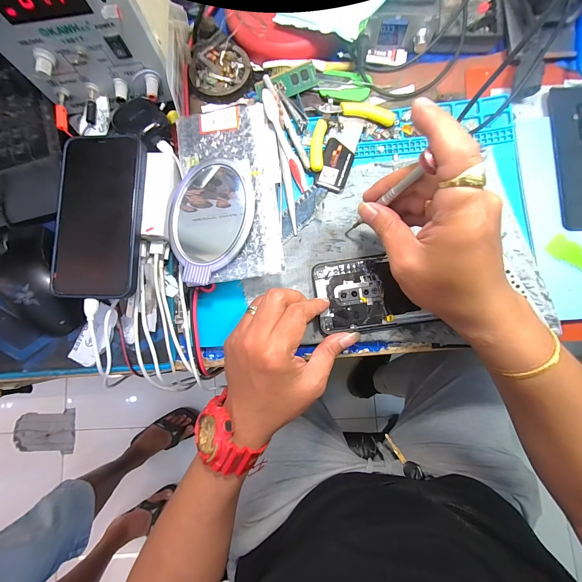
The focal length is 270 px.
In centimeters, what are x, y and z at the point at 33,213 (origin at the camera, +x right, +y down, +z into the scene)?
(-29.6, -8.9, 31.3)

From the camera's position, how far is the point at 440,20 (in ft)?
0.964

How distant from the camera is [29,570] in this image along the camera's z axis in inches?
20.83

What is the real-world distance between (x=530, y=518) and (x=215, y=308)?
58.9 centimetres

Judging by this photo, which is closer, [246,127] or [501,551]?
[246,127]

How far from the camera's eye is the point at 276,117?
0.281m

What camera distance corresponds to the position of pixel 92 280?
252 mm

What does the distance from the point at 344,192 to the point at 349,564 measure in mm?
365

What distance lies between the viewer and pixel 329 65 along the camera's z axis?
311 millimetres

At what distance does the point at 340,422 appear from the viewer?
1.037m

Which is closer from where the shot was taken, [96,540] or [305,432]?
[305,432]

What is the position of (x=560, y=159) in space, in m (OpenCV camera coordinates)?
(0.272, -0.132, 0.274)

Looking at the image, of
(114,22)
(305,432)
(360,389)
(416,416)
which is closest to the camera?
(114,22)

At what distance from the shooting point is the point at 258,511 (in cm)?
42.6

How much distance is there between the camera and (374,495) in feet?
1.157

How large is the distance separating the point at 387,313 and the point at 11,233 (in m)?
0.410

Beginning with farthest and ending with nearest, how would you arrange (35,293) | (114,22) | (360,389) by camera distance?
(360,389)
(35,293)
(114,22)

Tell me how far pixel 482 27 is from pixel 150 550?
0.646m

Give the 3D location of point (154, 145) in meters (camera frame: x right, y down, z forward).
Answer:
(-0.146, -0.156, 0.291)

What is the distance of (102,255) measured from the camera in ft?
0.826

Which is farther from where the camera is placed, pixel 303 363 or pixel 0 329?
pixel 0 329

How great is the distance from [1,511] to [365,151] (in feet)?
5.651

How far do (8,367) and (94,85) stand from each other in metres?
0.322
